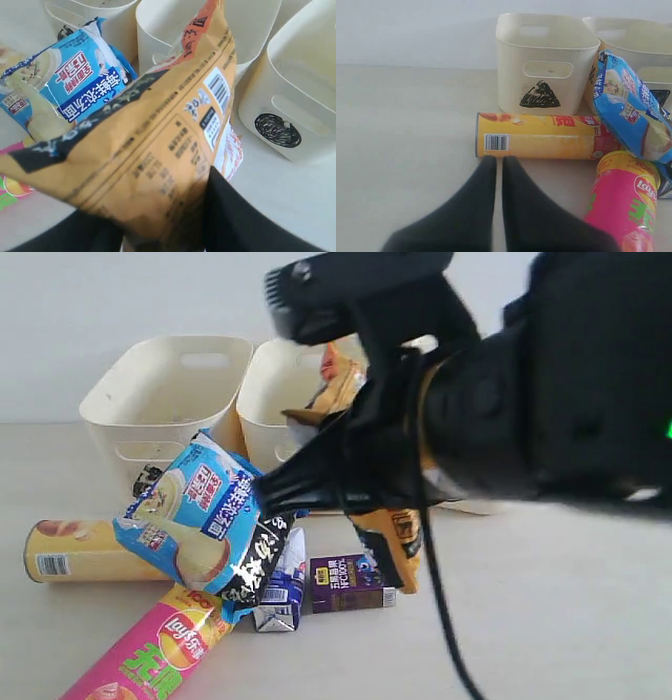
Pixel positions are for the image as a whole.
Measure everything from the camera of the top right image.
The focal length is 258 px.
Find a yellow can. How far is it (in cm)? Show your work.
Position in the image: (541, 138)
Endpoints: (547, 159), (548, 115)
Size in pixels = √((548 − 547)² + (159 − 115)²) = 44 px
Actual size ≈ 5.8 cm
Depth = focal length × actual size ÷ size in pixels = 258 × 5.8 ÷ 44 = 34.0 cm
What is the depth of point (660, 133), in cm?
26.3
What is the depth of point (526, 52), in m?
0.402
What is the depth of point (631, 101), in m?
0.264
